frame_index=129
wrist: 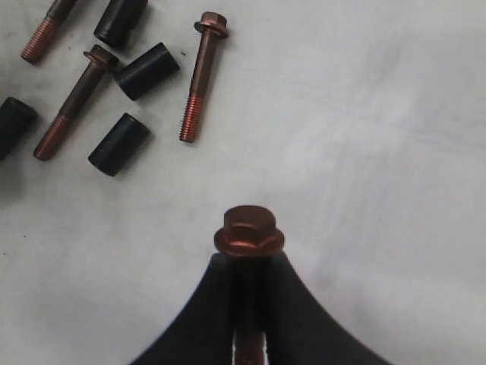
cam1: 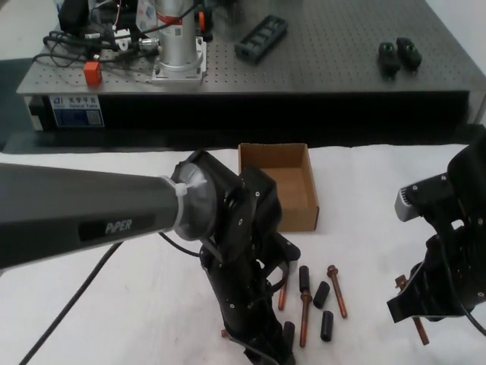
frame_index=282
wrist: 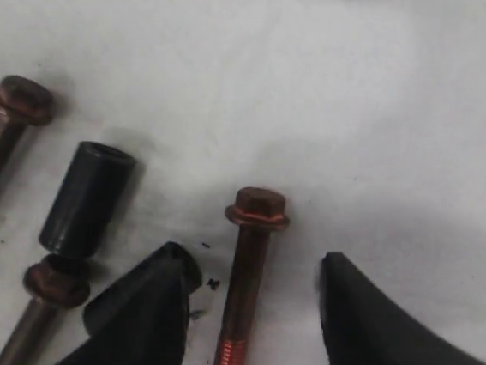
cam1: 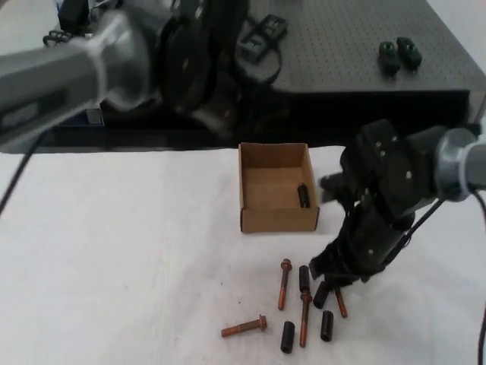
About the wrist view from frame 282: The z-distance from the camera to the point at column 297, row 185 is 5 inches.
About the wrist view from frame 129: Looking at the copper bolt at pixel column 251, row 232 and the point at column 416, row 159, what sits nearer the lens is the copper bolt at pixel column 251, row 232.
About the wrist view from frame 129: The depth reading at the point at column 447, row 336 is 8 inches.
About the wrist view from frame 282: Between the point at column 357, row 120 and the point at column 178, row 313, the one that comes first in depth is the point at column 178, row 313.
